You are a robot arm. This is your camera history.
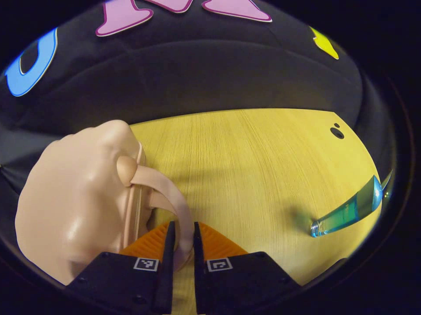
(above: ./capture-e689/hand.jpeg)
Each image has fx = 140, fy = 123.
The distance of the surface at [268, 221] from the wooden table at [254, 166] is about 12.3 centimeters.
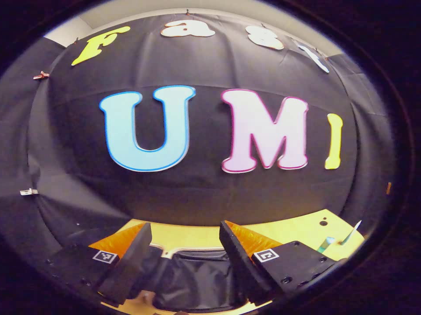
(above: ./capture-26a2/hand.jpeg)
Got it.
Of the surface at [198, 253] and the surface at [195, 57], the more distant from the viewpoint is the surface at [195, 57].
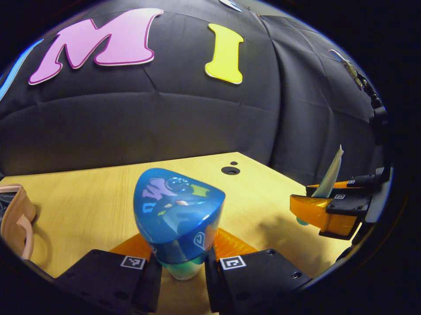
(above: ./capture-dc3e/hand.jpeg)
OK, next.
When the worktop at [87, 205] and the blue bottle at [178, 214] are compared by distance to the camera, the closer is the blue bottle.
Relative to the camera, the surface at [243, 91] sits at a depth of 43.4 centimeters.
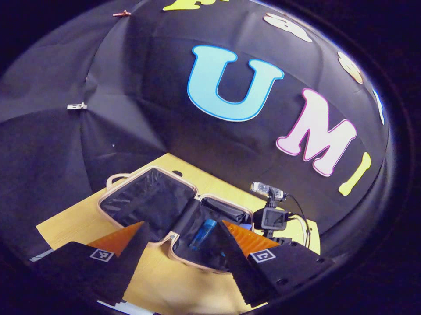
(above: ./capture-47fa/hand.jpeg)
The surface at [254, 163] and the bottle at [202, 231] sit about 38.6 centimeters from each other.
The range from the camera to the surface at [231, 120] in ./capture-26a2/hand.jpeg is 42.5 centimeters.
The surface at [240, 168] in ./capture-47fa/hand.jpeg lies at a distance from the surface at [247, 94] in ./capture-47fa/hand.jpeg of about 36.8 centimeters.
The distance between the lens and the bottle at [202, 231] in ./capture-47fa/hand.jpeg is 36.9 centimeters.
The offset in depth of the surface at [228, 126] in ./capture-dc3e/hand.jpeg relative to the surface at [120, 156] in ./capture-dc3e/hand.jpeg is 13.7 centimeters.
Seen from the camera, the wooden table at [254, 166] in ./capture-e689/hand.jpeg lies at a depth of 27.0 centimeters.
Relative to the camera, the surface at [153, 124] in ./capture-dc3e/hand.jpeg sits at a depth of 33.6 centimeters.
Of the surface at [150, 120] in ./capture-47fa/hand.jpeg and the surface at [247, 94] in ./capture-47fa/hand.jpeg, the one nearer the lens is the surface at [247, 94] in ./capture-47fa/hand.jpeg.
